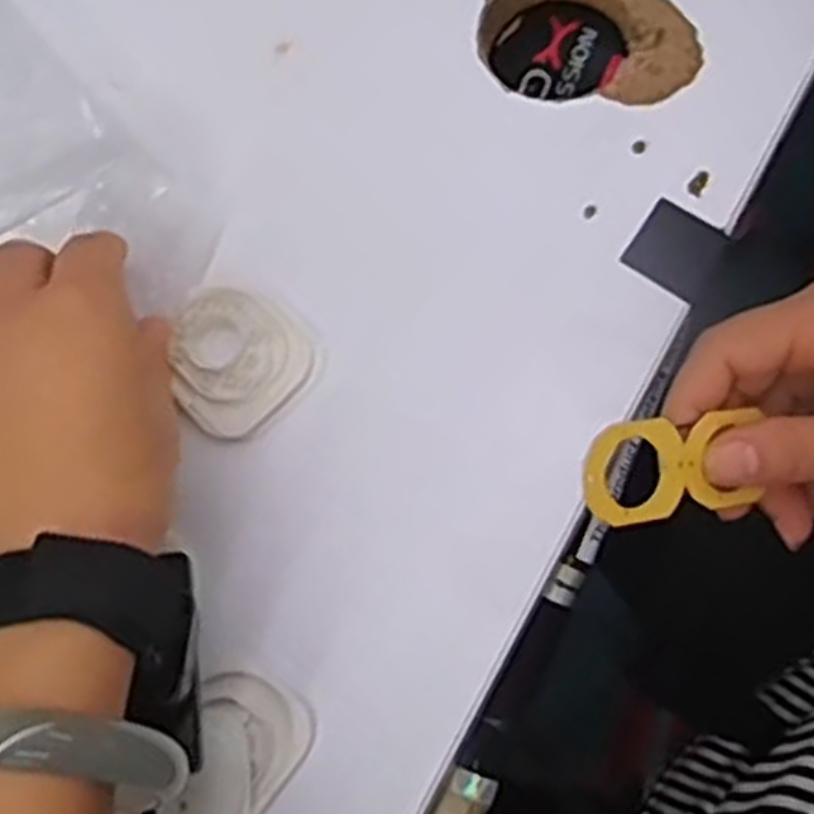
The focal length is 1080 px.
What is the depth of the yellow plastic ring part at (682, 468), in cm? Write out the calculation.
Opposite edges: (587, 509), (759, 489)
True size ≈ 5.5 cm
Size in the image = √((759 - 587)² + (509 - 489)²) = 173 px
Depth = focal length · true size / size in the image = 1080 · 5.5 / 173 = 34.3 cm
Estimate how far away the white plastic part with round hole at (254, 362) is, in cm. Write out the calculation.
Opposite edges: (238, 289), (238, 440)
True size ≈ 5.7 cm
Size in the image = 440 - 289 = 151 px
Depth = focal length · true size / size in the image = 1080 · 5.7 / 151 = 40.8 cm
